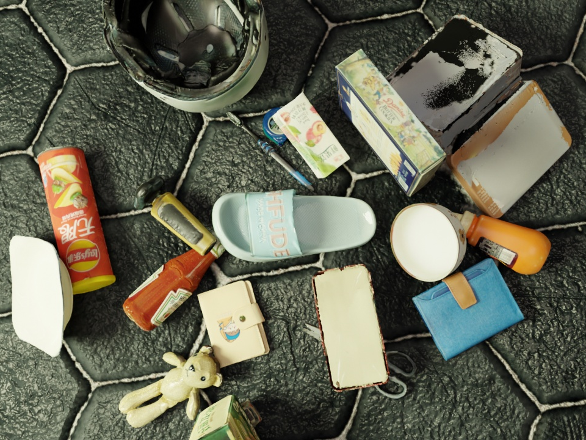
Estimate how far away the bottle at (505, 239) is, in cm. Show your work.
Edge pixels: (459, 219), (550, 249)
Real size ≈ 14.1 cm
Size in pixels = √((550 − 459)² + (249 − 219)²) = 96 px
Focal length ≈ 560 px
Distance = focal length × real size ÷ size in pixels = 560 × 14.1 ÷ 96 = 82.2 cm
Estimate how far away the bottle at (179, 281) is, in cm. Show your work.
Edge pixels: (134, 323), (219, 241)
Real size ≈ 17.5 cm
Size in pixels = √((219 − 134)² + (323 − 241)²) = 118 px
Distance = focal length × real size ÷ size in pixels = 560 × 17.5 ÷ 118 = 83.1 cm
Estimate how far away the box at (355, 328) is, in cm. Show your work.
Edge pixels: (338, 267), (361, 388)
Real size ≈ 17.4 cm
Size in pixels = √((361 − 338)² + (388 − 267)²) = 123 px
Distance = focal length × real size ÷ size in pixels = 560 × 17.4 ÷ 123 = 79.2 cm
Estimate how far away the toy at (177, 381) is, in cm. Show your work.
Edge pixels: (210, 346), (134, 427)
Real size ≈ 16.0 cm
Size in pixels = √((210 − 134)² + (427 − 346)²) = 111 px
Distance = focal length × real size ÷ size in pixels = 560 × 16.0 ÷ 111 = 80.7 cm
